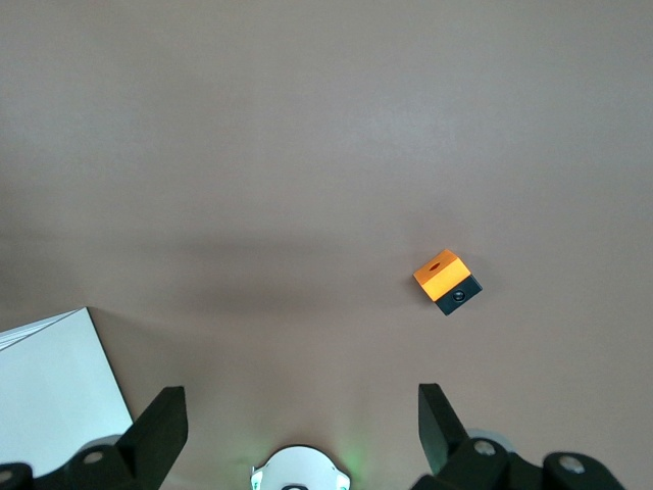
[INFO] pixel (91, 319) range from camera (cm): 71.2
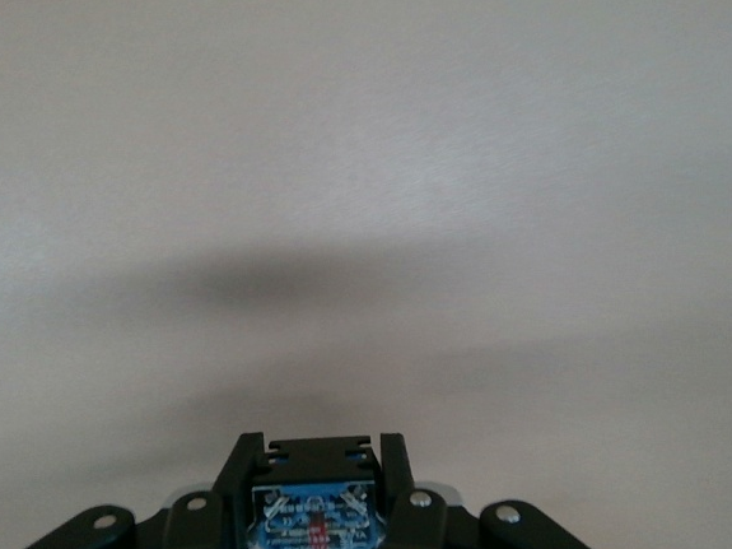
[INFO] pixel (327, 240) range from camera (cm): 23.0
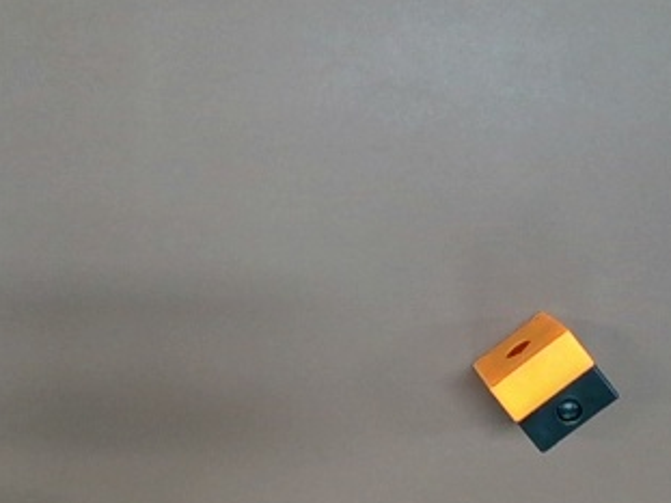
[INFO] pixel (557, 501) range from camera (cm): 70.2
